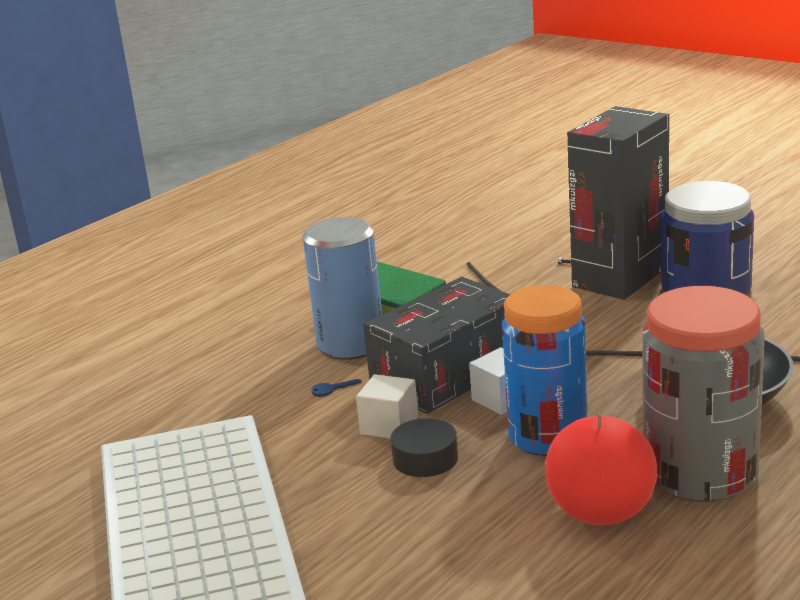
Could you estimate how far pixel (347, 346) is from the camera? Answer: Approx. 119.9 centimetres.
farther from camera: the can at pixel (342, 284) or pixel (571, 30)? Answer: Pixel (571, 30).
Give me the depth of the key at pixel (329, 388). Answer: Approx. 115.7 centimetres.
